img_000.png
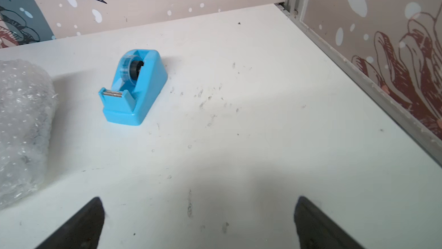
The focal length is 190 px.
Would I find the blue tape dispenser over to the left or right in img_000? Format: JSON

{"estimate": "left"}

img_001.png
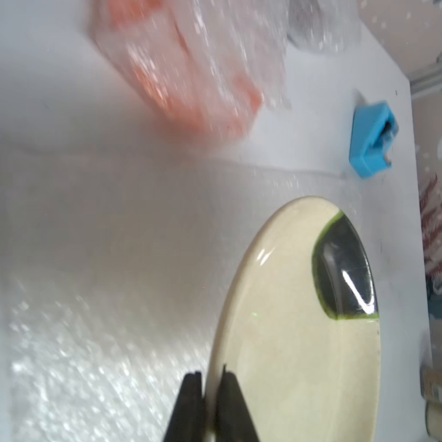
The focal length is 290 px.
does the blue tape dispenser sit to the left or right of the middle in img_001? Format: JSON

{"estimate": "right"}

